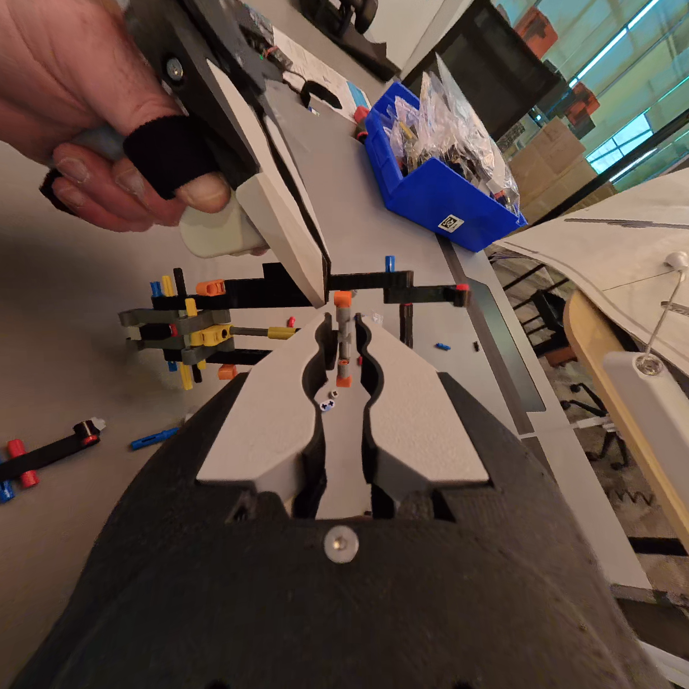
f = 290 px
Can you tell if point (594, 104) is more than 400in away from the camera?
Nope
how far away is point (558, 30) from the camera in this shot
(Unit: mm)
3884mm
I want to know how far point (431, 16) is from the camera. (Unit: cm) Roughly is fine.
384cm
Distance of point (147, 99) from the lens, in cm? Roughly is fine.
11cm
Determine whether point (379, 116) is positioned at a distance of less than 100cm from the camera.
Yep
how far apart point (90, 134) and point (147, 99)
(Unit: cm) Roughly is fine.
5cm
